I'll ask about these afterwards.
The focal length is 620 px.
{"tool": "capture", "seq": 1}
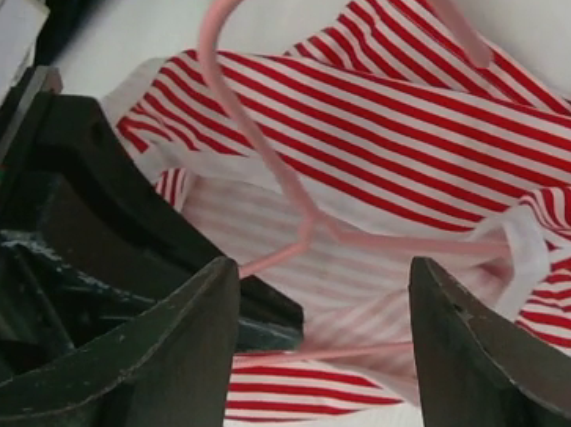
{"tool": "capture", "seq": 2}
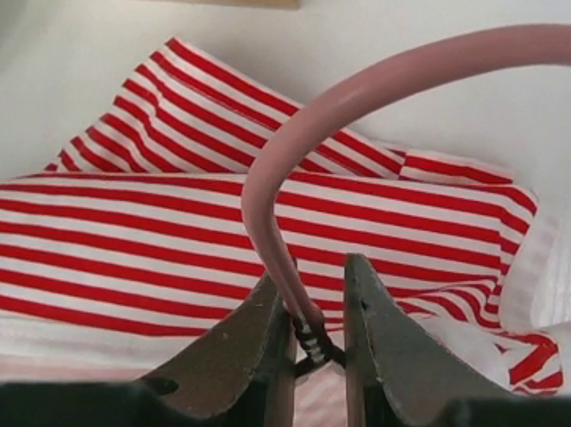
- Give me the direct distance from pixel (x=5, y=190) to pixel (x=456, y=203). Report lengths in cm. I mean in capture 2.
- About 17.8 cm.
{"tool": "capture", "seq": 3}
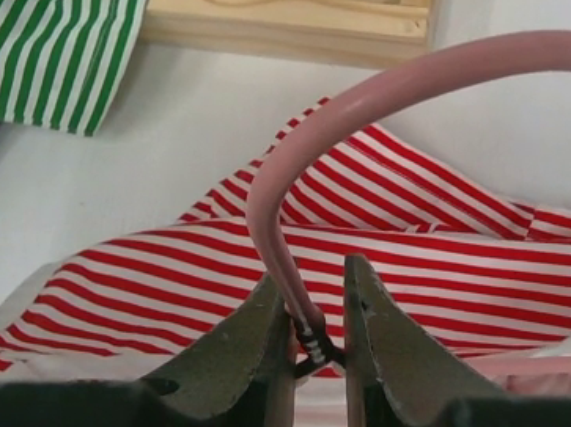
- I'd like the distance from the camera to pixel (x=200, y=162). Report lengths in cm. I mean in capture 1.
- About 30.6 cm.
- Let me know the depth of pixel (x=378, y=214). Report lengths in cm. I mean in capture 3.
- About 30.9 cm.
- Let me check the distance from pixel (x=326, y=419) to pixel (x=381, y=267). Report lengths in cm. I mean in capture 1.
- About 11.5 cm.
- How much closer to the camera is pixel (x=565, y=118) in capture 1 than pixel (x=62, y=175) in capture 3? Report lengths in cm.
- 13.5 cm.
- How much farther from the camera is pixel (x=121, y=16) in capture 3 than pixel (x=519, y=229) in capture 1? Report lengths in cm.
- 7.7 cm.
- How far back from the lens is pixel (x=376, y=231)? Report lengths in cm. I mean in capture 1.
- About 29.2 cm.
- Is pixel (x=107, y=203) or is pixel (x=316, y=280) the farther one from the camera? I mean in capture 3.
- Pixel (x=107, y=203).
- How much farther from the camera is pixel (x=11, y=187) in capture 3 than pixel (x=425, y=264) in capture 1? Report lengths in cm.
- 25.6 cm.
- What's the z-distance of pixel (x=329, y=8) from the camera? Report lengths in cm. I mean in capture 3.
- About 30.4 cm.
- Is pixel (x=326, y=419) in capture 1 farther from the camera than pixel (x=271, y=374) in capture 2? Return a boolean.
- True
